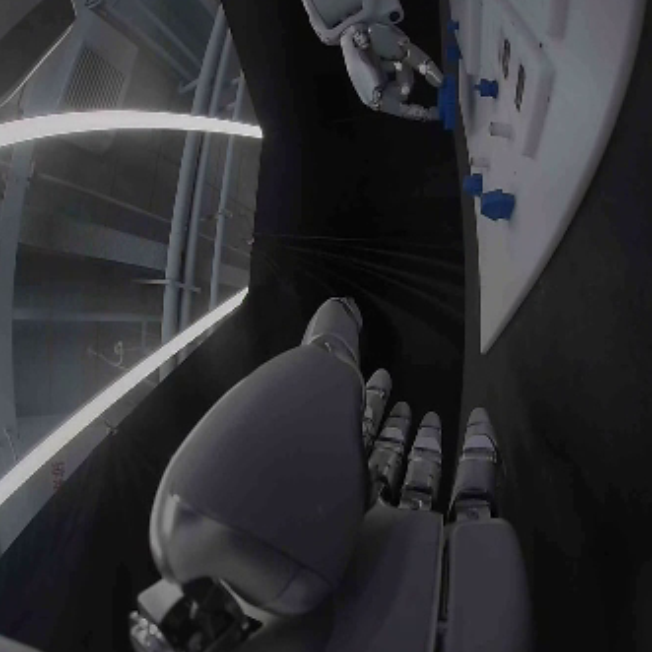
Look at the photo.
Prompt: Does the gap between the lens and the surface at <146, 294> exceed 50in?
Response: yes

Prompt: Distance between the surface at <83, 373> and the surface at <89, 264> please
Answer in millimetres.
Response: 775mm

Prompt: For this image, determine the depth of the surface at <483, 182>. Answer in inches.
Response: 8in

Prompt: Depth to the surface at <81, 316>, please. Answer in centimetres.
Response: 161cm

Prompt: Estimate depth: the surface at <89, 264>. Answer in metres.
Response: 1.64m

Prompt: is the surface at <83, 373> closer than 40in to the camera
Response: no

